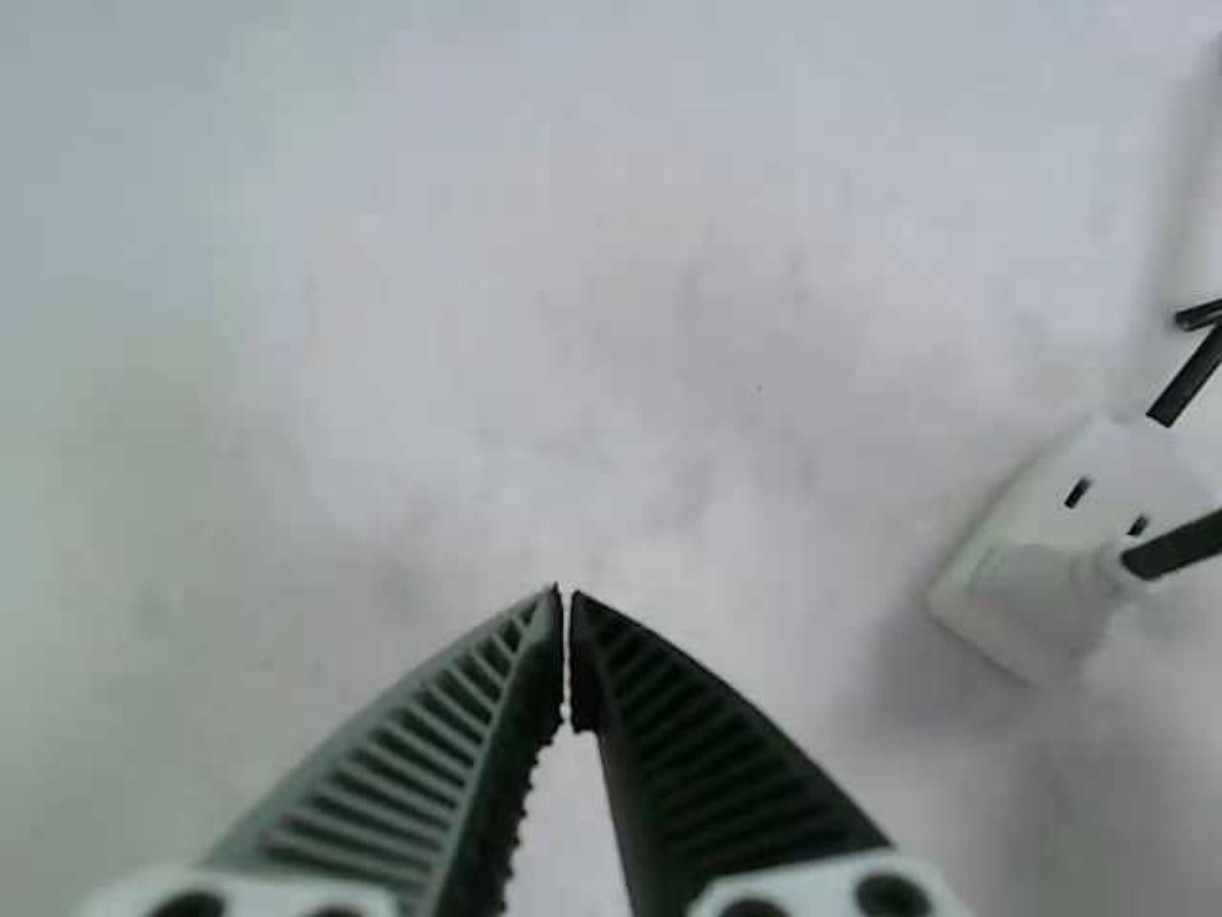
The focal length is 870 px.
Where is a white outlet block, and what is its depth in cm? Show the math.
Pixel: (1104, 476)
Edge pixels: (977, 648), (1168, 430)
Size in the image = √((1168 − 977)² + (648 − 430)²) = 290 px
Real size ≈ 5.5 cm
Depth = focal length × real size / size in the image = 870 × 5.5 / 290 = 16.5 cm
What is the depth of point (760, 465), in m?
0.169
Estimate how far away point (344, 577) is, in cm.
17.3
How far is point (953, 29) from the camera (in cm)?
18.5
